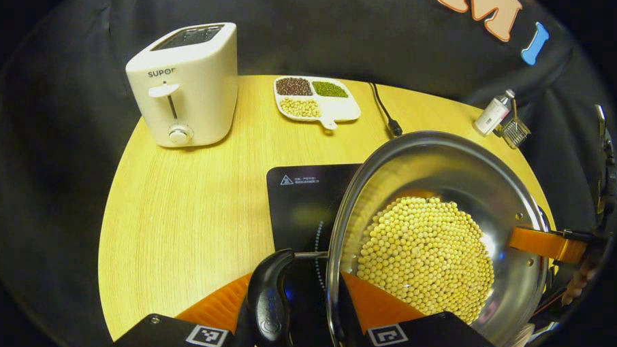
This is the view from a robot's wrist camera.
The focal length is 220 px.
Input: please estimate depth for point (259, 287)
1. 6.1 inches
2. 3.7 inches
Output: 2
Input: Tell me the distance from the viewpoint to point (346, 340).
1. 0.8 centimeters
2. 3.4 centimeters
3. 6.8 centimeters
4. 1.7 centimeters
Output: 3
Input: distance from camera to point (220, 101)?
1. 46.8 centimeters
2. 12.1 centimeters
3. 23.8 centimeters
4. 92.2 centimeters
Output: 3
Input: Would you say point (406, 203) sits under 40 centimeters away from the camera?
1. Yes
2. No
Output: 1
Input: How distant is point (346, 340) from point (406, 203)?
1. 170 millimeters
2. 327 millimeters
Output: 1
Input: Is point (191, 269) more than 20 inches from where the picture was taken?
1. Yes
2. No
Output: 2
